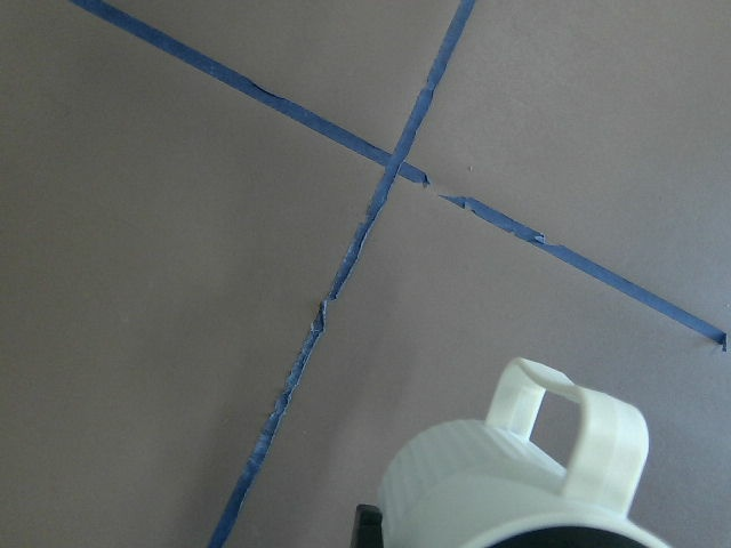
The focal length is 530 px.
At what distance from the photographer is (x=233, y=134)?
344mm

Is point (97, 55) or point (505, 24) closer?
point (97, 55)

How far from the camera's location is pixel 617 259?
40.4 cm

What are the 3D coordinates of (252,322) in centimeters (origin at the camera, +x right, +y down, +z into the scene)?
(-7.4, 3.0, 34.9)

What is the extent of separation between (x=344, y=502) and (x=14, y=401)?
0.218 meters

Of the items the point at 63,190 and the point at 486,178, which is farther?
the point at 486,178

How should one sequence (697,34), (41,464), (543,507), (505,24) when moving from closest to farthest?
(543,507), (41,464), (505,24), (697,34)

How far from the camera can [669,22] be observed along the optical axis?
40.9 centimetres

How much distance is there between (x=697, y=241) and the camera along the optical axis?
0.418m

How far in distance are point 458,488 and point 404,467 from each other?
0.133 feet

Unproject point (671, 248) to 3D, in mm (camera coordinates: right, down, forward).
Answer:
(238, -22, 413)

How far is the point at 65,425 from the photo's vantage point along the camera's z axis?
327mm

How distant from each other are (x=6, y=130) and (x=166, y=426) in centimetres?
20.5

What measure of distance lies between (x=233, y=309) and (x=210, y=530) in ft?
0.473

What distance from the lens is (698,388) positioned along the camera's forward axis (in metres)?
0.421

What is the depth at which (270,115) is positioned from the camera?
0.349 meters

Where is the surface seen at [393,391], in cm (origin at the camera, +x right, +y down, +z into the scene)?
(1.9, 7.9, 36.9)

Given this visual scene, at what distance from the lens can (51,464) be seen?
32.5cm

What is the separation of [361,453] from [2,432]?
22.3 centimetres

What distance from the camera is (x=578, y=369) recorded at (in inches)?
15.69

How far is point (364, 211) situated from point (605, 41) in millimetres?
227

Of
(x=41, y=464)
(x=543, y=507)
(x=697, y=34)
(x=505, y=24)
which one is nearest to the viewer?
(x=543, y=507)

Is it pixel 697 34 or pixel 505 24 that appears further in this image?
pixel 697 34
